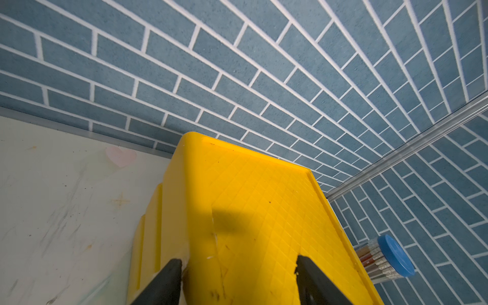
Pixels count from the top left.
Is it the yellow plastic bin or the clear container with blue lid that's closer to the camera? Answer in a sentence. The yellow plastic bin is closer.
